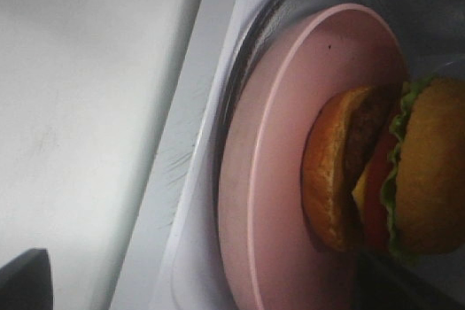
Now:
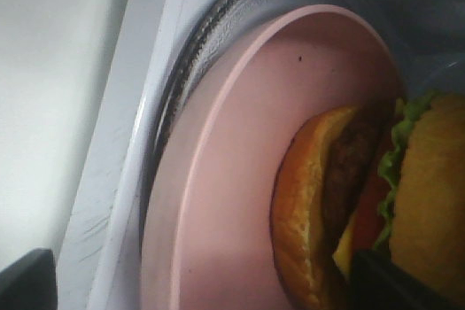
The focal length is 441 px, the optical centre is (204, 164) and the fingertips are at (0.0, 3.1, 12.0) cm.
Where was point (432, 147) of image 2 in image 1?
[430, 111]
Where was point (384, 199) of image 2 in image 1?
[393, 149]
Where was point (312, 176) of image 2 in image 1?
[337, 135]
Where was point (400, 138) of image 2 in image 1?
[407, 106]
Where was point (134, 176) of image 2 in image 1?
[209, 127]
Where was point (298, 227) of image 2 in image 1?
[325, 173]
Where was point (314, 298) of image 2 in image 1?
[333, 231]
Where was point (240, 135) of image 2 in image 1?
[283, 103]
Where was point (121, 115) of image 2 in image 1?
[199, 80]
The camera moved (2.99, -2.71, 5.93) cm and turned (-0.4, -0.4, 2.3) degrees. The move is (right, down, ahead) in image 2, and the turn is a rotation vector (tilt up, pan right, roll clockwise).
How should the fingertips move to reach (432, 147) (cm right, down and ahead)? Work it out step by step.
Same point in image 1: (430, 111)
Lens distortion: small
Corrected for the turn = (430, 111) rotated by (0.4, 0.4, -2.3) degrees = (432, 99)
Shift in y = 99 − 147 = -48 px
Pixels from centre = 99 − 164 = -65 px
Depth = (focal length × move down − pixels from centre × move ahead) / shift = (441 × (-2.71) − (-65) × 5.93) / (-48) = (-1195.11 − (-385.45)) / (-48) = -809.66 / (-48) = 16.9 cm
Right of the camera = (x − centre x) × depth / focal length = (432 − 204) × 16.9 / 441 = 8.7 cm
Down from the camera = (y − centre y) × depth / focal length = (147 − 164) × 16.9 / 441 = -0.7 cm
Offset = (right, down, depth) − fingertips = (8.7, -0.7, 16.9) − (0.0, 3.1, 12.0) = (8.7, -3.8, 4.9) cm
Would the fingertips close on that exact spot? no
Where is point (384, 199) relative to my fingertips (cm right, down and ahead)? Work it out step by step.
Same point in image 1: (393, 149)
Lens distortion: small
Corrected for the turn = (393, 149) rotated by (0.4, 0.4, -2.3) degrees = (396, 138)
Shift in y = 138 − 199 = -61 px
Pixels from centre = 138 − 164 = -26 px
Depth = (focal length × move down − pixels from centre × move ahead) / shift = (441 × (-2.71) − (-26) × 5.93) / (-61) = (-1195.11 − (-154.18)) / (-61) = -1040.93 / (-61) = 17.1 cm
Right of the camera = (x − centre x) × depth / focal length = (384 − 204) × 17.1 / 441 = 7.0 cm
Down from the camera = (y − centre y) × depth / focal length = (199 − 164) × 17.1 / 441 = 1.4 cm
Offset = (right, down, depth) − fingertips = (7.0, 1.4, 17.1) − (0.0, 3.1, 12.0) = (7.0, -1.7, 5.1) cm
Would the fingertips close on that exact spot? no
